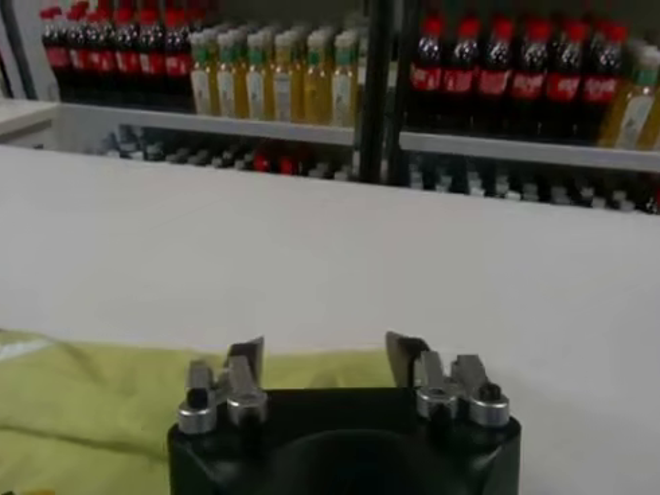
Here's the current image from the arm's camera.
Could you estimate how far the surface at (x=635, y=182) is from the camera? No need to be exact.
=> 45 inches, roughly.
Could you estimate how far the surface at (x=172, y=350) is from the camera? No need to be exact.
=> 12 inches, roughly.
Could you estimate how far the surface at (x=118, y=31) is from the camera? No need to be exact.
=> 43 inches, roughly.
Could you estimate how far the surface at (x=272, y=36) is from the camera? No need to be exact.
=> 42 inches, roughly.
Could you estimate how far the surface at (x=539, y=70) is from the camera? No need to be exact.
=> 37 inches, roughly.
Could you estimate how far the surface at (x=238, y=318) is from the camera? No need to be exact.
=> 14 inches, roughly.
